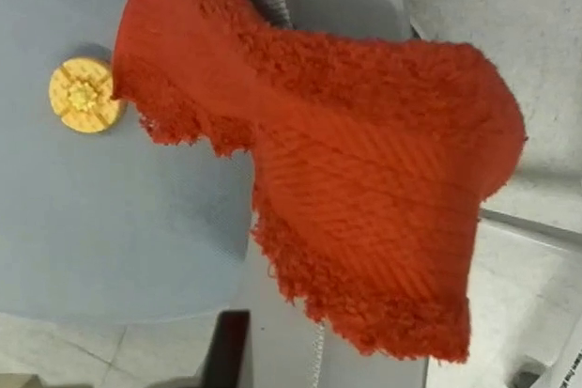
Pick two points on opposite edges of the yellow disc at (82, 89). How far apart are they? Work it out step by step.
Physical span ≈ 7.5 cm
Endpoints: (72, 56), (96, 133)
Span in pixels = √((96 − 72)² + (133 − 56)²) = 81 px
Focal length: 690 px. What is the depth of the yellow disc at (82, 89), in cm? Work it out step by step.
Depth = focal length × physical span / span in pixels = 690 × 7.5 / 81 = 63.9 cm
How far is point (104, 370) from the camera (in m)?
1.361
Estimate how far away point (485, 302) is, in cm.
117.8
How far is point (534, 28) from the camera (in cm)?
102.6
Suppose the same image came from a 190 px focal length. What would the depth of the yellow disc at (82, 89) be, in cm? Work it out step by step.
Depth = focal length × physical span / span in pixels = 190 × 7.5 / 81 = 17.6 cm
